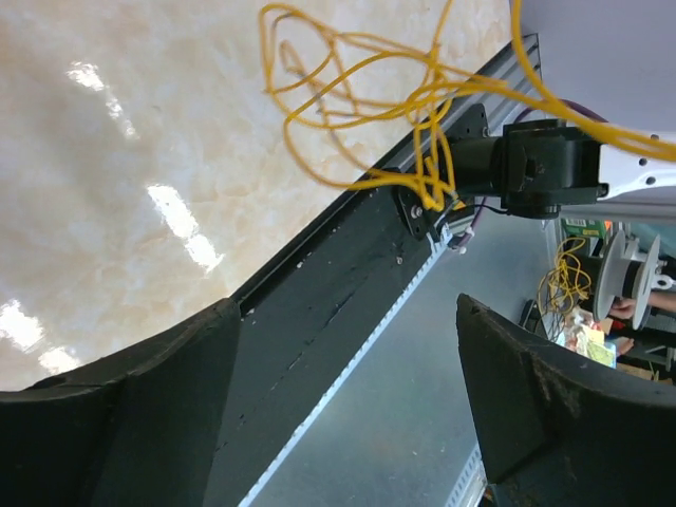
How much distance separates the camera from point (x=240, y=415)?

~299 millimeters

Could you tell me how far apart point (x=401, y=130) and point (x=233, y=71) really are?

~189 millimeters

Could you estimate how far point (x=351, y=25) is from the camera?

~336 millimeters

